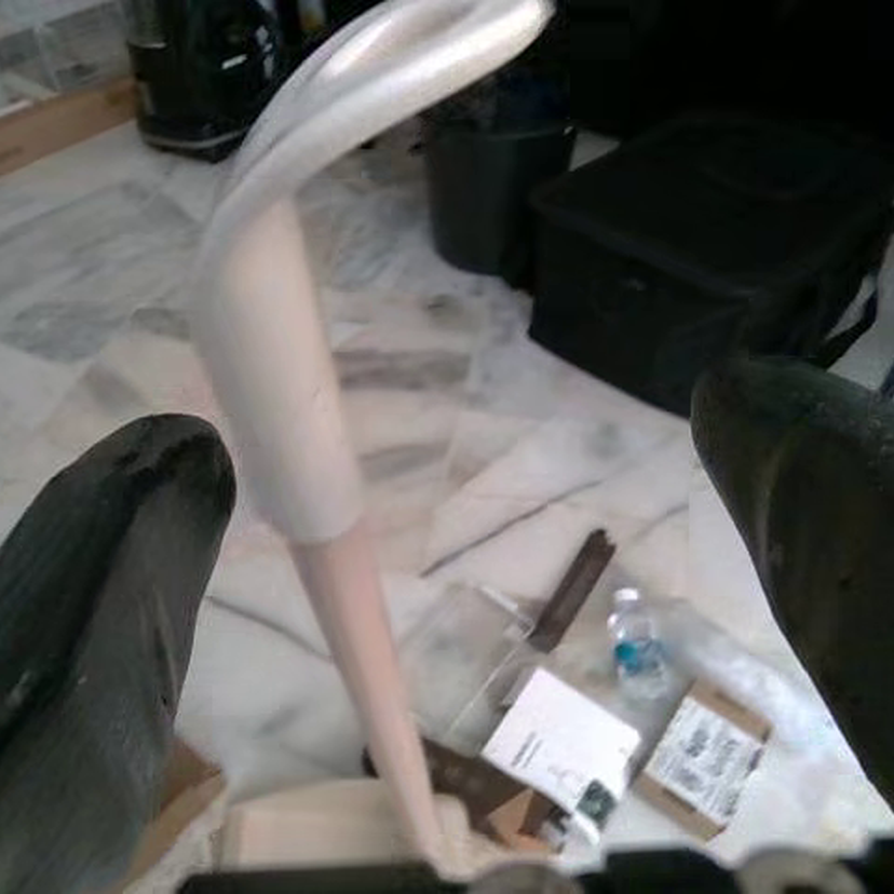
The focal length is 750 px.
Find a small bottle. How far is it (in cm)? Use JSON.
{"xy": [641, 665], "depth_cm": 77.4}
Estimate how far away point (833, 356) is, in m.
1.082
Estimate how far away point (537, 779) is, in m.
0.693
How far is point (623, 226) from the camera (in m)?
0.954
